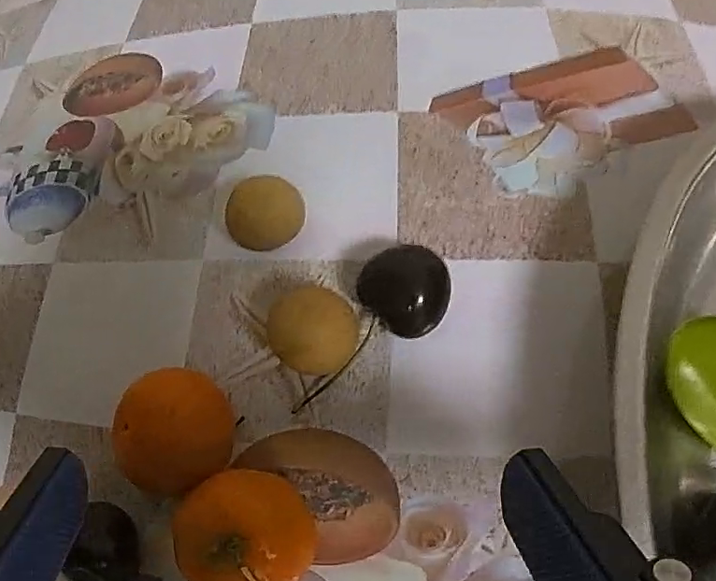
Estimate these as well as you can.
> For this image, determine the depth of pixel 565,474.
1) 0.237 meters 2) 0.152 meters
2
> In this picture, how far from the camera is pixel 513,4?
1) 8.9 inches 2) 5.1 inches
1
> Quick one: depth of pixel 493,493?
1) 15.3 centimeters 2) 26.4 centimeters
1
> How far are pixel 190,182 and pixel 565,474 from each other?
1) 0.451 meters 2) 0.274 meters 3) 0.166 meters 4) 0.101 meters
3
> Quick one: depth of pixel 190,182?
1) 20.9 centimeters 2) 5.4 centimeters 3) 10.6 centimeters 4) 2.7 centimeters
1
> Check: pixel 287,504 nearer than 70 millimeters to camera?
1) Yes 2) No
2
